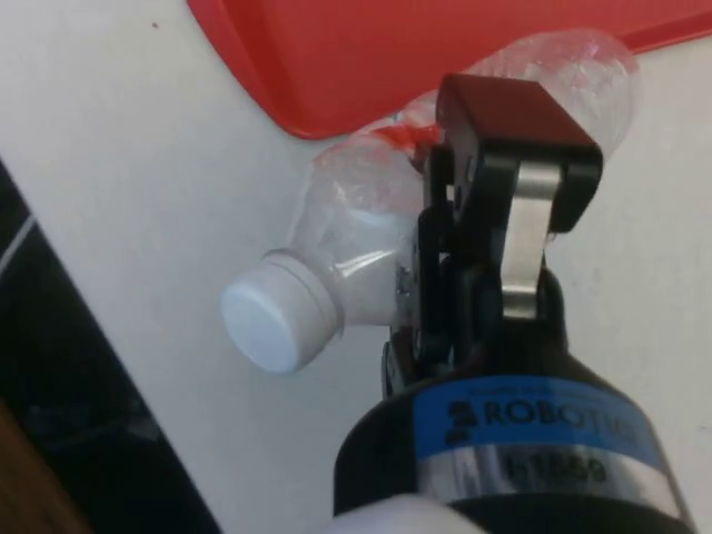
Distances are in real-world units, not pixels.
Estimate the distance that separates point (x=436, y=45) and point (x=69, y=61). approx. 246 mm
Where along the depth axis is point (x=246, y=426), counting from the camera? approx. 606 mm
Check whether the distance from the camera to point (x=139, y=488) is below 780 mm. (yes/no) no
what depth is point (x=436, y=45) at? approx. 409 mm
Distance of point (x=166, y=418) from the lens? approx. 619 mm
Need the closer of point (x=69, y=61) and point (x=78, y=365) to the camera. point (x=69, y=61)
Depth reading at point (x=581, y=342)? approx. 499 mm
